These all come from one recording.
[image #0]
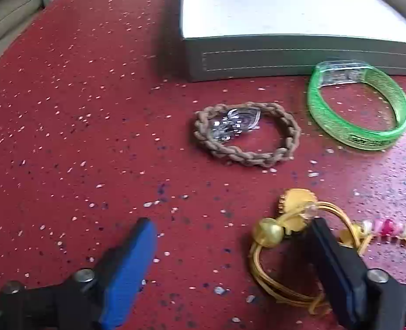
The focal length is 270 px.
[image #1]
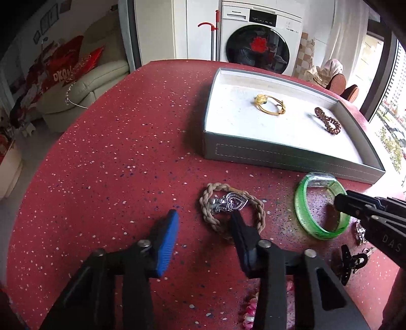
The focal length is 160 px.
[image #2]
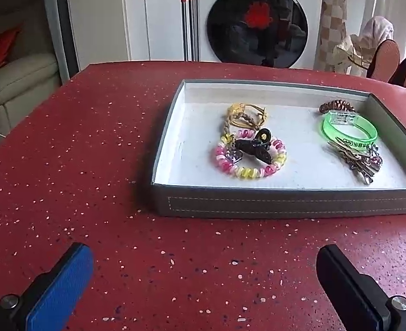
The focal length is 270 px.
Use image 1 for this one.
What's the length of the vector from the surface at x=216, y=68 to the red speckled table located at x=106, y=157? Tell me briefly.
Close to 35.1 cm.

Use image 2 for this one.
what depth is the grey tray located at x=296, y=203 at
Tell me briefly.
Looks like 19.8 cm.

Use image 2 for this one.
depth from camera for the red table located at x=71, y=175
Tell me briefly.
Close to 26.1 cm.

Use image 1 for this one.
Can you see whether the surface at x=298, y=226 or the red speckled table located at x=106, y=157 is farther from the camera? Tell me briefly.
The red speckled table located at x=106, y=157, I'd say.

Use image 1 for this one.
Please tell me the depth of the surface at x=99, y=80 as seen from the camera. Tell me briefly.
The surface at x=99, y=80 sits about 65.3 cm away.

